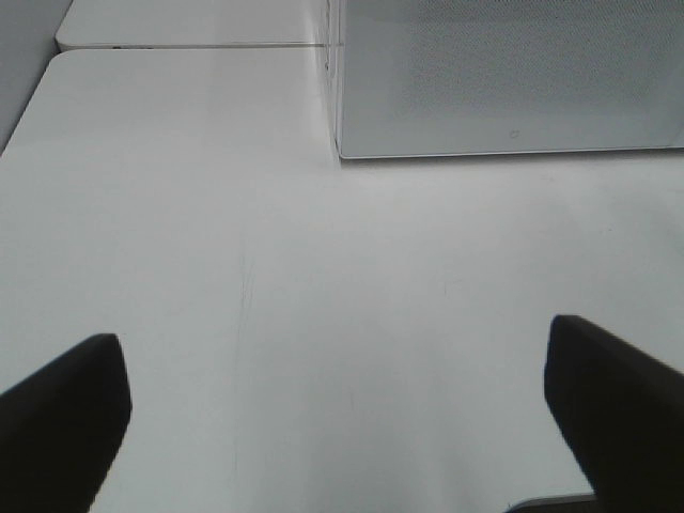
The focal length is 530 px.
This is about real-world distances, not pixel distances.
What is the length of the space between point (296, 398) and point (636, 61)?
41.9 centimetres

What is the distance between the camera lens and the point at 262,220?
504 millimetres

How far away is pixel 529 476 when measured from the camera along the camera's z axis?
1.160ft

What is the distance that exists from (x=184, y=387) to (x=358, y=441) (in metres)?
0.134

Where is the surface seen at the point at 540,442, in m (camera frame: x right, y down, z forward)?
(0.138, 0.145, 0.368)

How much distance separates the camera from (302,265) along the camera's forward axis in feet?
1.539

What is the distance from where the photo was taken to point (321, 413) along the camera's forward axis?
381mm

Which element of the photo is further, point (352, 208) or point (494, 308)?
point (352, 208)

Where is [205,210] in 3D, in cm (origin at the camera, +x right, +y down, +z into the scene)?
(-13.0, -2.2, 51.2)

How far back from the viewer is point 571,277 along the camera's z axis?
0.461 metres

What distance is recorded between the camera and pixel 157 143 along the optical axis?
577mm

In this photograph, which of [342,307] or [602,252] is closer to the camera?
[342,307]

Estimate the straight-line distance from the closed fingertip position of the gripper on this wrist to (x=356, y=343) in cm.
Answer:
30.2

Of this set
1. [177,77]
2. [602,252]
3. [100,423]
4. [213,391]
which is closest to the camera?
[100,423]

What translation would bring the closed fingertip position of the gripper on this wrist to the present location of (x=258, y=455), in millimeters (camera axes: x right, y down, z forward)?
(-56, 120, 240)

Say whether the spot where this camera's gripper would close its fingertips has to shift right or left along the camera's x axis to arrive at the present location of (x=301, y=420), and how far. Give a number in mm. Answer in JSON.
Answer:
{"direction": "left", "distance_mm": 27}

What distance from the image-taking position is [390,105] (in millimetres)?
493

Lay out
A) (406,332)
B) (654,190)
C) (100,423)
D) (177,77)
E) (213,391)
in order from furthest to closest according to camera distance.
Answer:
(177,77)
(654,190)
(406,332)
(213,391)
(100,423)

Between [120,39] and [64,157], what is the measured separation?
0.240 metres

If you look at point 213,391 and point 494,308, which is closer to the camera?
point 213,391

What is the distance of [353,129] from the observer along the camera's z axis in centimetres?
51.1

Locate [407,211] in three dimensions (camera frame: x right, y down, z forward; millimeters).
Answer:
(66, -21, 513)

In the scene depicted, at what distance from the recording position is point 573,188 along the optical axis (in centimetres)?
53.4

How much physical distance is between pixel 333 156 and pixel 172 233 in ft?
0.609

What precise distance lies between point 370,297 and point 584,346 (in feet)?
1.128

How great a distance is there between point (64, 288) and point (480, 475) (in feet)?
1.181

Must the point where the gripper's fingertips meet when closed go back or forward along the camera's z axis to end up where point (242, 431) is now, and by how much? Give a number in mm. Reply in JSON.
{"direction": "forward", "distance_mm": 251}
